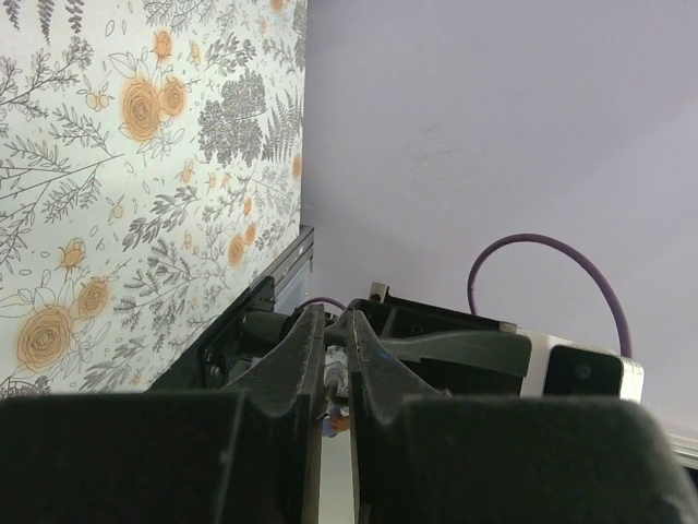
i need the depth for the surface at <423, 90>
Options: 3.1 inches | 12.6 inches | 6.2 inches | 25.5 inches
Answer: 25.5 inches
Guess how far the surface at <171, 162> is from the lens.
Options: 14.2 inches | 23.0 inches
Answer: 14.2 inches
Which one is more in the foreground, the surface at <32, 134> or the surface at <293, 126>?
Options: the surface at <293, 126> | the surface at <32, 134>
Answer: the surface at <32, 134>
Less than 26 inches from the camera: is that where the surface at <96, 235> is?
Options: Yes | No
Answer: Yes
